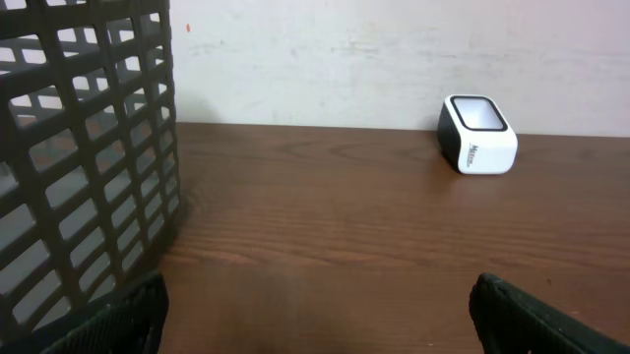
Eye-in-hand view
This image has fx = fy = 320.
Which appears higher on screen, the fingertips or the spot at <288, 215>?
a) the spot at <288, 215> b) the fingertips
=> a
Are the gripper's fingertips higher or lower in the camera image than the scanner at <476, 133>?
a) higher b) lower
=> b
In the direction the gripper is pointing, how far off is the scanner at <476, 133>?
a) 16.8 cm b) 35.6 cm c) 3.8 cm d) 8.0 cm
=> b
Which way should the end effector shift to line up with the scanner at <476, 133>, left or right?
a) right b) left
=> a
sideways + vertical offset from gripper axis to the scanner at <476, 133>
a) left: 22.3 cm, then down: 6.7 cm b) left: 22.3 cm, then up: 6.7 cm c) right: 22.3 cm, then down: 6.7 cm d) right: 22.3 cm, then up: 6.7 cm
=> c
